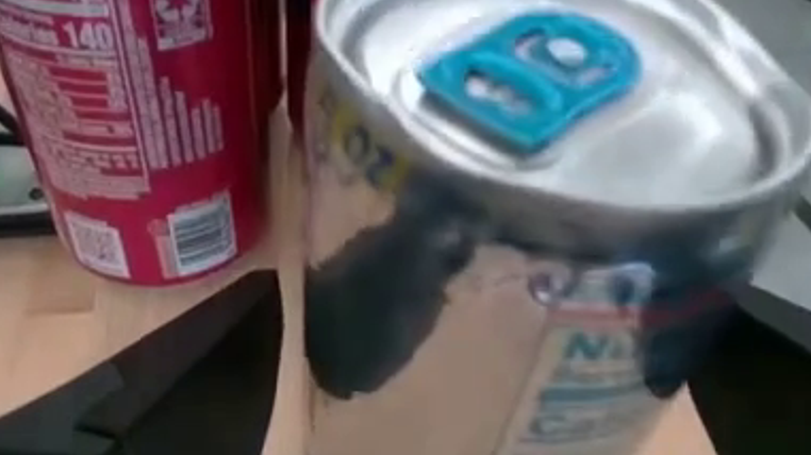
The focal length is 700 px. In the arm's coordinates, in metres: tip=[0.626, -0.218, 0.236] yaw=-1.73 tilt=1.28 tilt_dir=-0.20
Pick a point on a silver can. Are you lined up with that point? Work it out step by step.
Silver can: at (531, 217)
Spot straight below the gripper: below the picture
Error right in the picture ≈ -0.004 m
Error up in the picture ≈ -0.022 m (measured in the arm's xy plane; from this camera angle, the point appears above the landing spot)
Picture right, in the arm's axes = (cos(yaw), sin(yaw)) = (cos(-1.73), sin(-1.73)) = (-0.159, -0.987)
Picture up, in the arm's axes = (-sin(yaw), cos(yaw)) = (0.987, -0.159)
Move = error right × picture right + error up × picture up = -0.004 × (-0.159, -0.987) + (-0.022) × (0.987, -0.159) = (-0.021, 0.007) m
Goal = tip + move = (0.626, -0.218) + (-0.021, 0.007) = (0.605, -0.211) m
Length of the move = √((-0.021)² + 0.007²) = 0.022 m
Lined up (within 0.02 m)? 0.022 ≥ 0.02, so no
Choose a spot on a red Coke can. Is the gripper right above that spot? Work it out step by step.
Red Coke can: at (116, 47)
Spot straight below the gripper: below the picture
Error right in the picture ≈ -0.079 m
Error up in the picture ≈ 0.066 m
Picture right, in the arm's axes = (cos(yaw), sin(yaw)) = (cos(-1.73), sin(-1.73)) = (-0.159, -0.987)
Picture up, in the arm's axes = (-sin(yaw), cos(yaw)) = (0.987, -0.159)
Move = error right × picture right + error up × picture up = -0.079 × (-0.159, -0.987) + 0.066 × (0.987, -0.159) = (0.078, 0.067) m
Goal = tip + move = (0.626, -0.218) + (0.078, 0.067) = (0.704, -0.151) m
Length of the move = √(0.078² + 0.067²) = 0.103 m
Lined up (within 0.02 m)? 0.103 ≥ 0.02, so no
